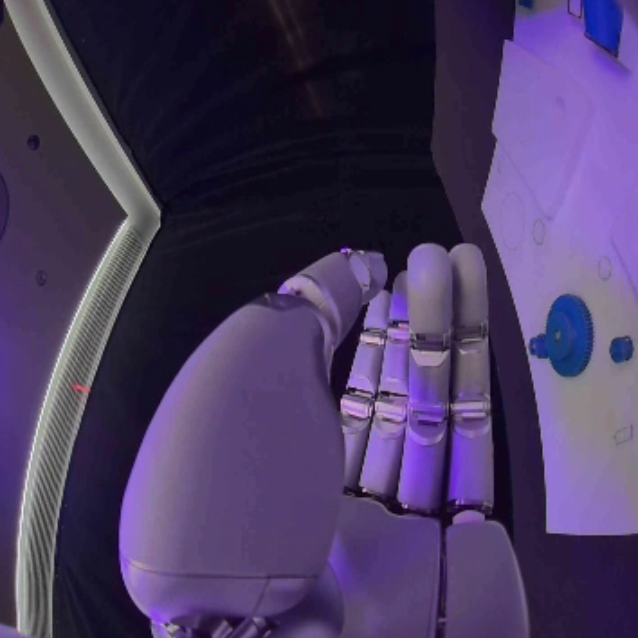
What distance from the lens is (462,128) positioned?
1.349 ft

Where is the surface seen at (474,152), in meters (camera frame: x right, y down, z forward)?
(0.291, -0.256, 0.370)

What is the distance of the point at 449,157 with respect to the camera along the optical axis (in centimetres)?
53.9

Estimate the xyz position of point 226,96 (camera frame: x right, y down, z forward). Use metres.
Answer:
(-0.498, -1.006, 1.104)

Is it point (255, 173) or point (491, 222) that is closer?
point (491, 222)

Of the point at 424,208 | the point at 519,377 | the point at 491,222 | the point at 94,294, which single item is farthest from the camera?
the point at 94,294

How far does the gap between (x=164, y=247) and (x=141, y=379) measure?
2.534 feet

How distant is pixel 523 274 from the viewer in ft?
0.83

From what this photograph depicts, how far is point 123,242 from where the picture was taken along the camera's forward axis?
140.2 centimetres

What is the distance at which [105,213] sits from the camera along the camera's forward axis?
1.30 m

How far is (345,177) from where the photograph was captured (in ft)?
3.54

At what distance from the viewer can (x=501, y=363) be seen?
32.8cm

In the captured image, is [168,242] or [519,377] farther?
[168,242]

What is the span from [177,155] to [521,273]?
1.91m

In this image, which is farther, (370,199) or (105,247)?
(105,247)

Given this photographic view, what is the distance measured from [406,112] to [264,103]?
718 mm

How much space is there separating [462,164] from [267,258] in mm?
807

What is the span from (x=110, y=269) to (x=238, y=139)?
1.12m

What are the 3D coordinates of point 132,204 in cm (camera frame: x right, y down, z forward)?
(-139.6, -73.4, 146.3)

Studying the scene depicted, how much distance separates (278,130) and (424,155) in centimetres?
76.1

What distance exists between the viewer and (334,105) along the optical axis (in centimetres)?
104.0

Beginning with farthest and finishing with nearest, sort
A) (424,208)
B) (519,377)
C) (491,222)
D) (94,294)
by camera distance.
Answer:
1. (94,294)
2. (424,208)
3. (491,222)
4. (519,377)

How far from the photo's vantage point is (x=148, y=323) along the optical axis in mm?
1197
